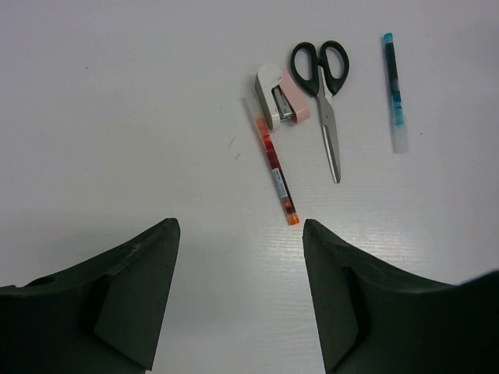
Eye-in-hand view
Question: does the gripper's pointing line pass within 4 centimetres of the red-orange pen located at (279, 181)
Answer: No.

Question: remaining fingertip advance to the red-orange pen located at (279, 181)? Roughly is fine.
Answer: The red-orange pen located at (279, 181) is 4 inches ahead.

